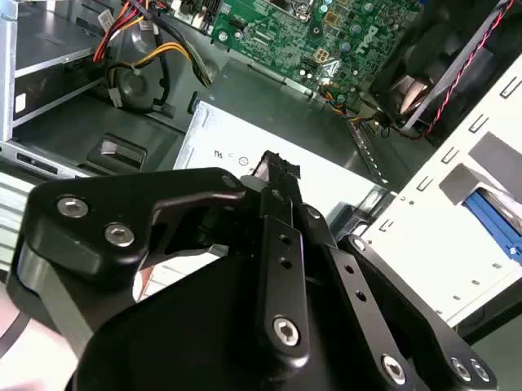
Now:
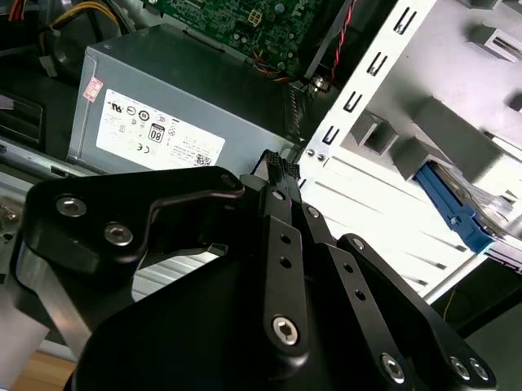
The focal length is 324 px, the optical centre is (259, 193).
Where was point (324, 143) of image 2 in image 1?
[417, 190]
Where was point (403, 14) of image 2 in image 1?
[510, 82]
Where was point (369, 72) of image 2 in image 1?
[470, 130]
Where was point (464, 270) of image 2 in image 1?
[498, 288]
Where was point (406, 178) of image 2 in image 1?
[455, 204]
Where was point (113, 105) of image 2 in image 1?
[216, 152]
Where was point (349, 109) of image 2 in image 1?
[445, 162]
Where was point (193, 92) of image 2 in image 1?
[292, 140]
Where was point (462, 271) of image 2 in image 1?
[496, 288]
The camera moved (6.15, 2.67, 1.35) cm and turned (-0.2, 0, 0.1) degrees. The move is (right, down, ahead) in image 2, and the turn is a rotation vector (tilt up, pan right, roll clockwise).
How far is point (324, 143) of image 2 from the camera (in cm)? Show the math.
Match in image 1: (417, 190)
Lens distortion: small
Without the rotation = (417, 190) rotated by (0.2, 0, -0.1) degrees = (417, 189)
Parallax in x = 417 - 324 = 93 px
Pixels from centre = 417 - 259 = 158 px
Depth = (focal length · move right - pixels from centre · move ahead) / parallax = (324 · 6.15 - 158 · 1.35) / 93 = (1992.6 - 213.3) / 93 = 1779.3 / 93 = 19.1 cm
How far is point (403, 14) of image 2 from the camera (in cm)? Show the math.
Match in image 1: (510, 82)
Lens distortion: small
Without the rotation = (510, 82) rotated by (0.2, 0, -0.1) degrees = (510, 80)
Parallax in x = 510 - 403 = 107 px
Pixels from centre = 510 - 259 = 251 px
Depth = (focal length · move right - pixels from centre · move ahead) / parallax = (324 · 6.15 - 251 · 1.35) / 107 = (1992.6 - 338.85) / 107 = 1653.75 / 107 = 15.5 cm
